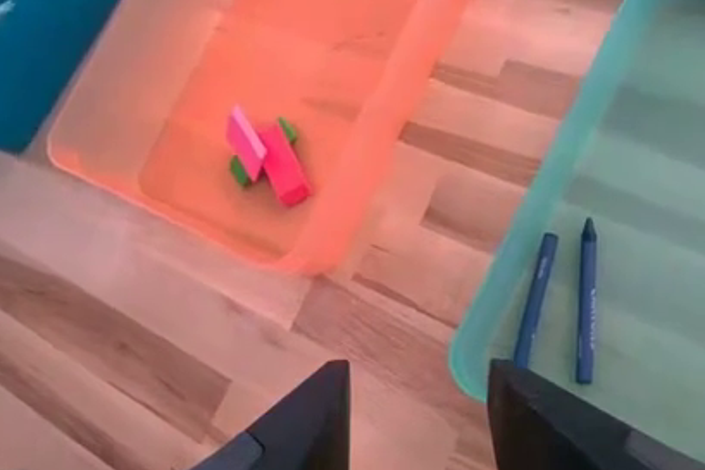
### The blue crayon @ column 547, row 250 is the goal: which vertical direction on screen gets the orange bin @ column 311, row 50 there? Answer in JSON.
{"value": "down"}

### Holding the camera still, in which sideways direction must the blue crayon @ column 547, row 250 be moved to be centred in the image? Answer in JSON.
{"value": "left"}

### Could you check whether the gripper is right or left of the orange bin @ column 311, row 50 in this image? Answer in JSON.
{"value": "right"}

